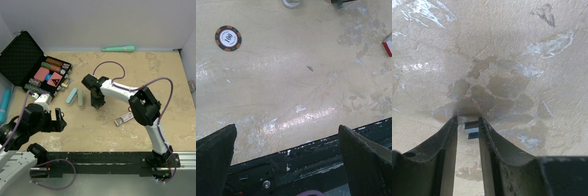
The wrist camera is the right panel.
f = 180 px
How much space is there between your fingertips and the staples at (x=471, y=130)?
0.6 centimetres

